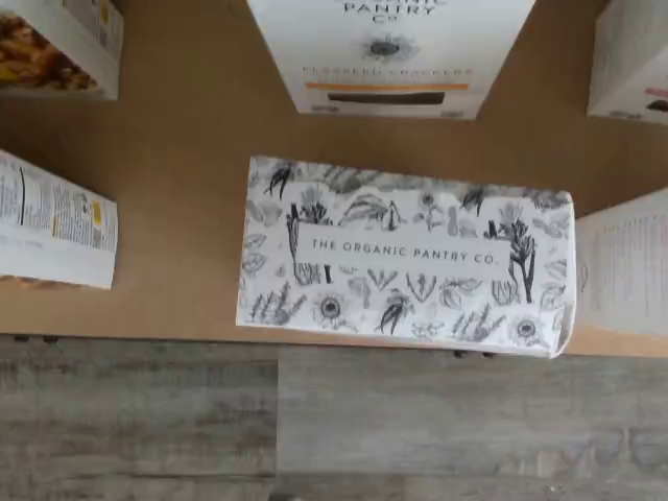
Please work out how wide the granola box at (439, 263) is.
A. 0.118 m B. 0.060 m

B

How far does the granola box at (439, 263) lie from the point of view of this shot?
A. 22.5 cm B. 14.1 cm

A

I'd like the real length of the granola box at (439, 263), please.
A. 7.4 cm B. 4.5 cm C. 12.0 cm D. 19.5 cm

C

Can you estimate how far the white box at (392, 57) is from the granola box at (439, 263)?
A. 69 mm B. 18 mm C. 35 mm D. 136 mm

D

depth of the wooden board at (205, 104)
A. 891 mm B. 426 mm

B

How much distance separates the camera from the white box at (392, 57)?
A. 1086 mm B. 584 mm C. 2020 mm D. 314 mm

D

